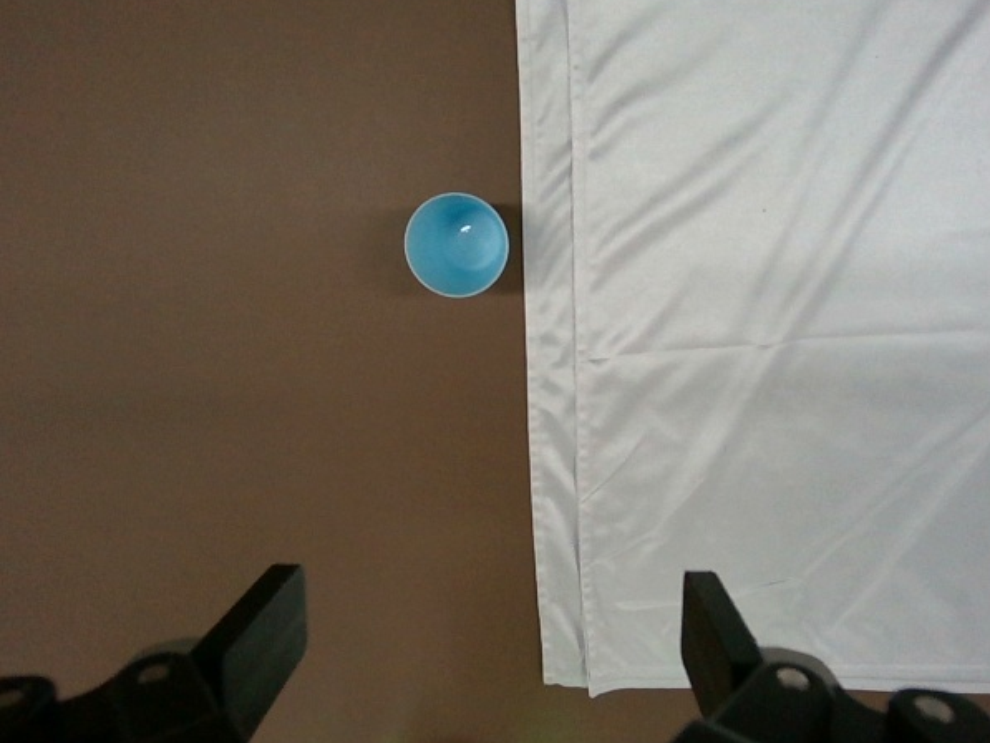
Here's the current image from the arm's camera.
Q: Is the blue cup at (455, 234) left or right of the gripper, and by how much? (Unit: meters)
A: 0.060 m to the left.
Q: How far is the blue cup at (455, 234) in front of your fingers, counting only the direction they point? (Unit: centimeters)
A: 40.1 cm.
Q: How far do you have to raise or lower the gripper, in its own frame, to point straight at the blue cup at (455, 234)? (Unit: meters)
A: 0.133 m up.
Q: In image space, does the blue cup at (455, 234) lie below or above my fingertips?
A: Above.
